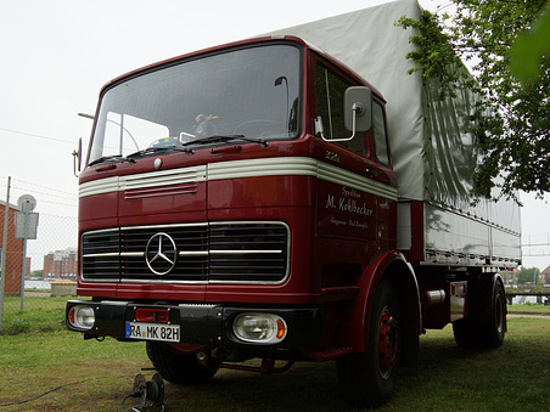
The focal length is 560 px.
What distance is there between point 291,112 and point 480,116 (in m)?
4.44

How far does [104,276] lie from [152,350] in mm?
1206

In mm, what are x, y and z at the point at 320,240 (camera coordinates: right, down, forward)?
(318, 237, 3858)

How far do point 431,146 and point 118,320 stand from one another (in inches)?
136

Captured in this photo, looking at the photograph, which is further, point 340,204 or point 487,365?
point 487,365

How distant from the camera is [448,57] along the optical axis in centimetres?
573

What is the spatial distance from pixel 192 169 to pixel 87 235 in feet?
4.21

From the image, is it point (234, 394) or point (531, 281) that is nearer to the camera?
point (234, 394)

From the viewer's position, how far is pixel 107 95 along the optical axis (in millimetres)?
5051

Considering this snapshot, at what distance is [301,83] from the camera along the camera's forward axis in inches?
160

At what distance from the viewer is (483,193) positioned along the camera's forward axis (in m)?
7.23

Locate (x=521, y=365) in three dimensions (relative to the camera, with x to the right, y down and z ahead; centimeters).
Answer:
(292, 189, 646)

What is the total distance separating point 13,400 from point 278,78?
11.3ft

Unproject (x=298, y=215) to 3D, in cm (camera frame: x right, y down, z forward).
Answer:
(16, 7, 371)

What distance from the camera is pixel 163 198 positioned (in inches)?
162

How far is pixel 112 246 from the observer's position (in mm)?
4423

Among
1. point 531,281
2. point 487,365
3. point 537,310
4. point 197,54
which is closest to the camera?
point 197,54

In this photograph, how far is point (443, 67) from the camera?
5.84 metres

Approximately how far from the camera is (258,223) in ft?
12.3

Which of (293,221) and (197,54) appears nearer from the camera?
(293,221)

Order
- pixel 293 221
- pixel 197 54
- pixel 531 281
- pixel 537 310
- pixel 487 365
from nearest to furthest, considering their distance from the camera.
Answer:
pixel 293 221, pixel 197 54, pixel 487 365, pixel 537 310, pixel 531 281

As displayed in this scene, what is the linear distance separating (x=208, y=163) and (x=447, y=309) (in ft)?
11.9

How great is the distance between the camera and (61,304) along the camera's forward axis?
14172 mm
